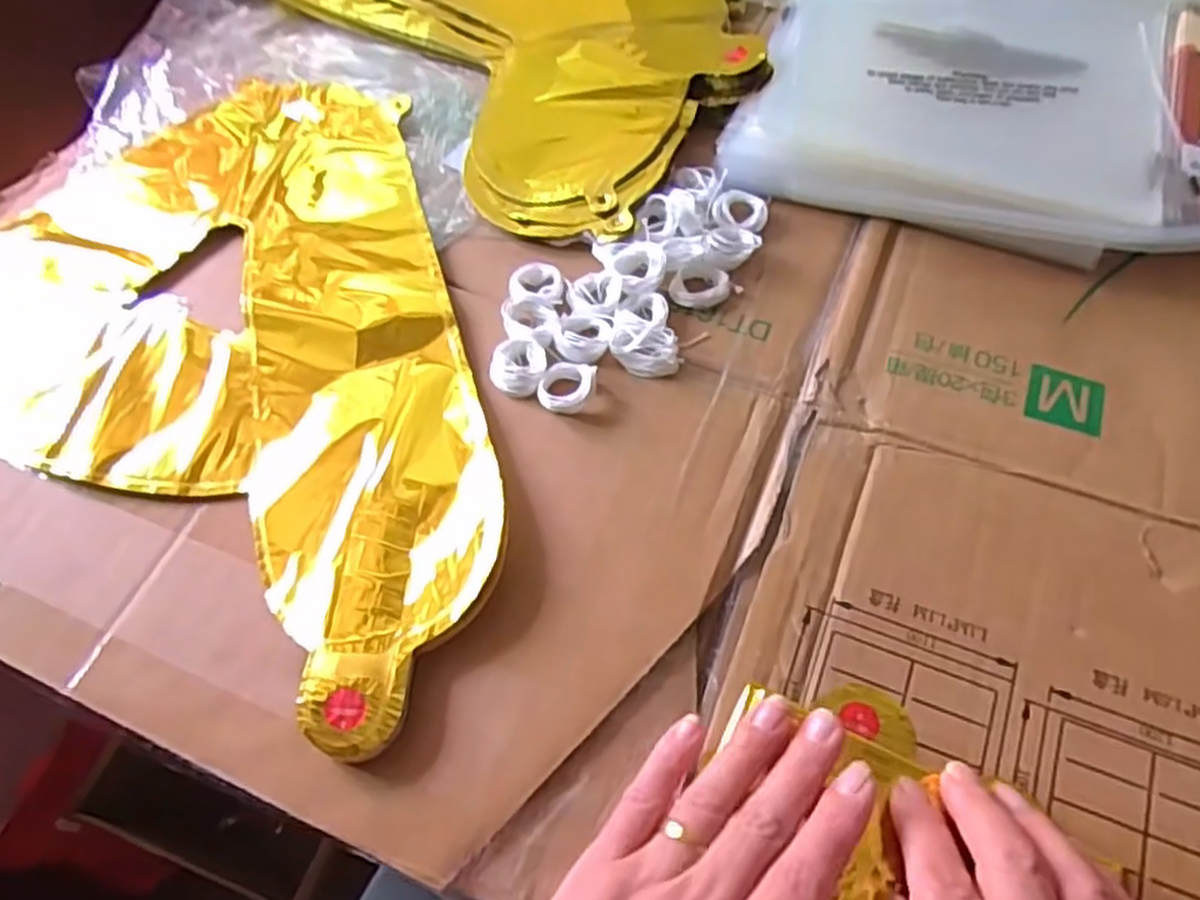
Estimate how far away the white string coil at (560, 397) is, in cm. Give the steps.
Opposite edges: (537, 387), (594, 387)
True size ≈ 2.8 cm
Size in pixels = 594 − 537 = 57 px
Focal length ≈ 810 px
Distance = focal length × true size ÷ size in pixels = 810 × 2.8 ÷ 57 = 39.8 cm
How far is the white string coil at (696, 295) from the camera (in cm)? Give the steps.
Opposite edges: (668, 287), (731, 287)
True size ≈ 3.3 cm
Size in pixels = 731 − 668 = 63 px
Distance = focal length × true size ÷ size in pixels = 810 × 3.3 ÷ 63 = 42.4 cm
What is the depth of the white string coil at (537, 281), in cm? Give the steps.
Opposite edges: (508, 284), (566, 284)
True size ≈ 3.0 cm
Size in pixels = 566 − 508 = 58 px
Distance = focal length × true size ÷ size in pixels = 810 × 3.0 ÷ 58 = 41.9 cm
